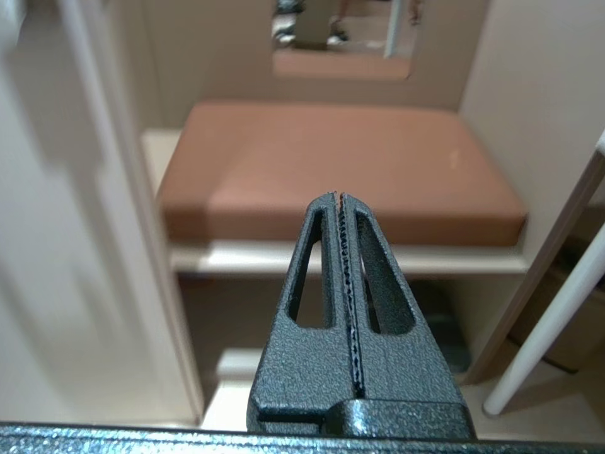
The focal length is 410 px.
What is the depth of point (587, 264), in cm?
66.0
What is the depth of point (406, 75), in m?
1.048
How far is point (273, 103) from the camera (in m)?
1.056
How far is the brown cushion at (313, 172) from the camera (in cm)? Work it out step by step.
Physical size ≈ 68.0 cm
Edge pixels: (166, 171), (501, 175)
Size in pixels = √((501 - 166)² + (175 - 171)²) = 335 px
Distance from the camera = focal length × physical size / size in pixels = 410 × 68.0 / 335 = 83.2 cm
